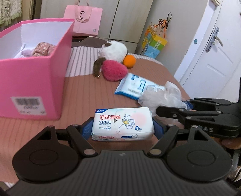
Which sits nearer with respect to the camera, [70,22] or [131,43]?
[70,22]

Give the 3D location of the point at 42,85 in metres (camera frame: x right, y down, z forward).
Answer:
(-0.086, -0.008, 0.101)

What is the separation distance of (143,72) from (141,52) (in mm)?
921

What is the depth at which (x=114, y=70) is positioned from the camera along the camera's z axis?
10.01 inches

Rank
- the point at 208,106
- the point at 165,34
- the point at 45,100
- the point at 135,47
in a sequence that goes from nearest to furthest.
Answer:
the point at 45,100 < the point at 208,106 < the point at 165,34 < the point at 135,47

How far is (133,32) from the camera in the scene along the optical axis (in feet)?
3.463

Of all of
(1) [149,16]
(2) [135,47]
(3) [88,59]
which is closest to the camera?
(3) [88,59]

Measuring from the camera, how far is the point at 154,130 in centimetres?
12.5

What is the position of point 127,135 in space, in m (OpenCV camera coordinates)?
(0.007, 0.048, 0.123)

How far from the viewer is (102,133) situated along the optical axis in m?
0.125

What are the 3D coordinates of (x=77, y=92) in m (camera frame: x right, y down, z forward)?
(-0.087, -0.001, 0.212)

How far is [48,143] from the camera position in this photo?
6.1 cm

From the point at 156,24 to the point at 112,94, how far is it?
911mm

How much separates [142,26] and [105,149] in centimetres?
120.2

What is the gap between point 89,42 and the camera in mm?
492

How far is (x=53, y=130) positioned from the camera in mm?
82

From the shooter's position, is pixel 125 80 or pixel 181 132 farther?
pixel 125 80

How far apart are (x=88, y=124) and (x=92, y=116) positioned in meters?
0.058

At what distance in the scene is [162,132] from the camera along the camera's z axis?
0.104m

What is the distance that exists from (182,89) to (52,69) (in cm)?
39.9

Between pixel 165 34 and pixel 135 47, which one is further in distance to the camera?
pixel 135 47

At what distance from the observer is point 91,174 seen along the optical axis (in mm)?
43

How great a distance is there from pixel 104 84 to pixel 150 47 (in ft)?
2.185
